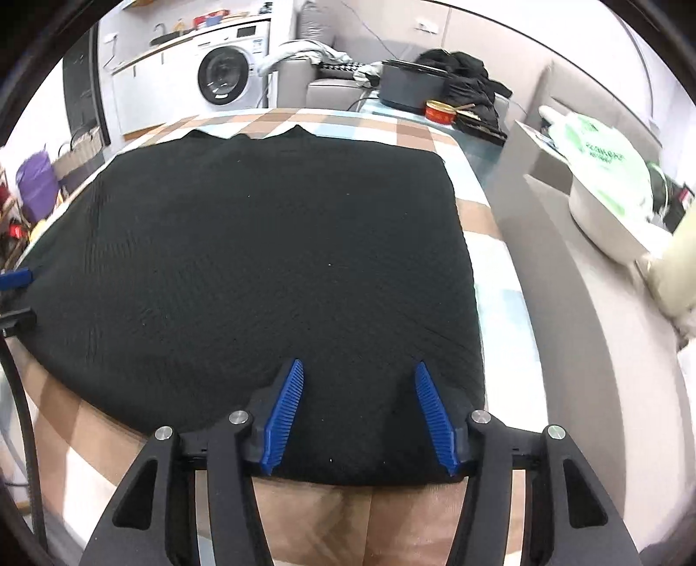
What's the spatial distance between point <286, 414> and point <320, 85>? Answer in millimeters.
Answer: 1690 millimeters
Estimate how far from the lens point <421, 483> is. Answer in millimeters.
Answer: 102 millimeters
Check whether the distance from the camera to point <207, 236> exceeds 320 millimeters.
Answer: no
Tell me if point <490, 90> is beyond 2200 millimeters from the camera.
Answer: no
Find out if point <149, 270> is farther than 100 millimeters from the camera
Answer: yes
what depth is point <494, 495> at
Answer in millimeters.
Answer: 46 millimeters
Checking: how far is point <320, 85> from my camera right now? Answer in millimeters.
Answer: 1156 millimeters
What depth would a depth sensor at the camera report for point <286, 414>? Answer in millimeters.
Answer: 89 millimeters
